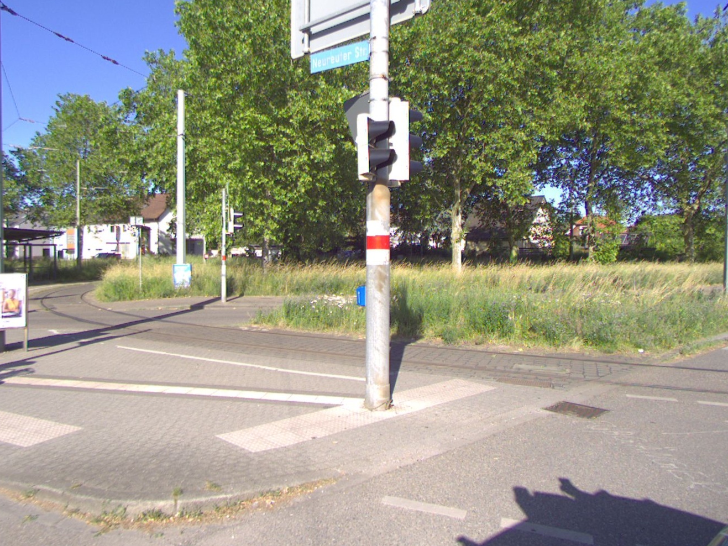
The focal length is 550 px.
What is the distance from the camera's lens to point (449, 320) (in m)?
10.6

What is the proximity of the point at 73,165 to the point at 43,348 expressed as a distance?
4176cm

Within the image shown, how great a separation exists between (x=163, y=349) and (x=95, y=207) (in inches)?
1720

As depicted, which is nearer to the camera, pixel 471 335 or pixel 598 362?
pixel 598 362

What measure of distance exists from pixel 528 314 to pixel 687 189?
3302cm

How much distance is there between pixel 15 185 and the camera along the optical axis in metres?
42.8

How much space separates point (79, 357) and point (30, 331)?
341 centimetres

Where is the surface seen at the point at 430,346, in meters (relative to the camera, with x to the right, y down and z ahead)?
(1.10, 1.19, 9.52)

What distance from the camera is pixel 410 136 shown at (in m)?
5.88

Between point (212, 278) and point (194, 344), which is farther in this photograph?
point (212, 278)

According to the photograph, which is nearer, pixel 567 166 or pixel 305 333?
pixel 305 333

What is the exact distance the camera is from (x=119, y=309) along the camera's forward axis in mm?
15603

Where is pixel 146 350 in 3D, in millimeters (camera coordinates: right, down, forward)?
(-3547, 1217, 8592)

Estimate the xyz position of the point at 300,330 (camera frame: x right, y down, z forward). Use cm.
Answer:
(-132, 115, 1125)

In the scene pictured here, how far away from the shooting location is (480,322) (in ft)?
34.7

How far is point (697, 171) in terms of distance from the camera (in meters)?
38.8

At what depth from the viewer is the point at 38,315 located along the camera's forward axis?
44.1ft

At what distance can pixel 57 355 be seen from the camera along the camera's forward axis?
7977 mm

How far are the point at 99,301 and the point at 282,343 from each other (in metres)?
10.9

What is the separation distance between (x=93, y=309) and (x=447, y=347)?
10.9 m

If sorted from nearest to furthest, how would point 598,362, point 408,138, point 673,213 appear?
point 408,138
point 598,362
point 673,213

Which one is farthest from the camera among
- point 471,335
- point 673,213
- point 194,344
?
point 673,213

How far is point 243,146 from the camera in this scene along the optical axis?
23.0 m
